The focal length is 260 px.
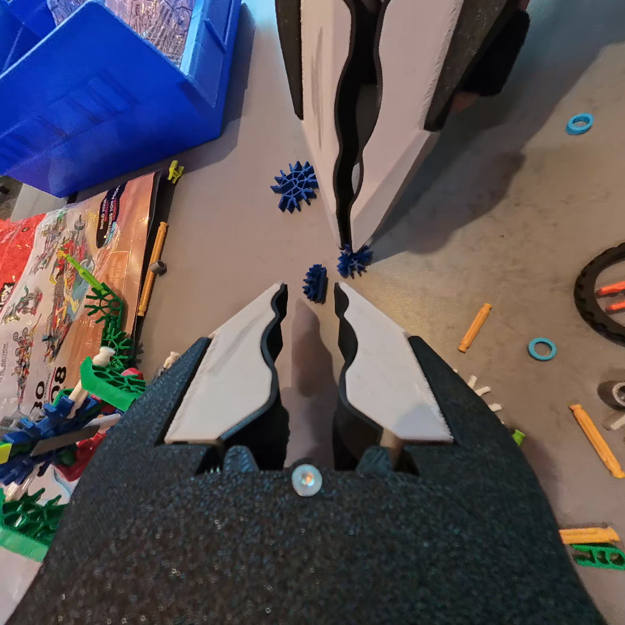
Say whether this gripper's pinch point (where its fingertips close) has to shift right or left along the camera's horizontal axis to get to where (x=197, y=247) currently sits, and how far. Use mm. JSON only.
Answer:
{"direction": "left", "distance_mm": 95}

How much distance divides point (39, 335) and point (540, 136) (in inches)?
17.05

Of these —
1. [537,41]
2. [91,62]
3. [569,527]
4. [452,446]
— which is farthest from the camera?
[91,62]

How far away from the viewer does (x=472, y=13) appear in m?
0.075

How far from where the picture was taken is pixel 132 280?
0.220 metres

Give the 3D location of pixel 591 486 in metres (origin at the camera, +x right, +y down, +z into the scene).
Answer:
(0.106, 0.066, 0.099)

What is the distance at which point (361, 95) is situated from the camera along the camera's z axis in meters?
0.128

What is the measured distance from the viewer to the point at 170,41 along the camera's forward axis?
0.787 feet

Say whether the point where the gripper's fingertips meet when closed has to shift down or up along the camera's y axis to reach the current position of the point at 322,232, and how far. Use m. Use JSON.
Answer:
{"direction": "up", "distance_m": 0.038}

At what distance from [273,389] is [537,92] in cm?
20.4

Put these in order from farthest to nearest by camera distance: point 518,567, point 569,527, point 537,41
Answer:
point 537,41
point 569,527
point 518,567

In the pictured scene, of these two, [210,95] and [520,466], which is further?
[210,95]

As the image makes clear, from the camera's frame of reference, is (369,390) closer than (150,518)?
No

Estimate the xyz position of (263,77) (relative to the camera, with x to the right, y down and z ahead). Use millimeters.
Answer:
(-45, -214, 239)

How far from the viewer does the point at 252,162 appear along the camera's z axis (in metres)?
0.217

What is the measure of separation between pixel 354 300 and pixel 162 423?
8.1 centimetres

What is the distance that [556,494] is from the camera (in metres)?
0.102

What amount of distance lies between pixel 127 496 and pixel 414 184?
18.2 cm

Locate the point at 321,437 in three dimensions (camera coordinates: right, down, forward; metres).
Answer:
(0.005, 0.068, 0.142)

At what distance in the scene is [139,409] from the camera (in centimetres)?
6.9

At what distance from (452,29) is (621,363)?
13.5 centimetres

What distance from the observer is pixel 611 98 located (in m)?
0.127

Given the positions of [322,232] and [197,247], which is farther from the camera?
[197,247]

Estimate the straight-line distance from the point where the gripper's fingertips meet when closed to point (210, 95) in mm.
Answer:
182

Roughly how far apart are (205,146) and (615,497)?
34.4 cm

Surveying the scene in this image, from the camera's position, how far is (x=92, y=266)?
0.816ft

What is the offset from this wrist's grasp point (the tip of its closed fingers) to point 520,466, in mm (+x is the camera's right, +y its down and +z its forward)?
(45, 49, -94)
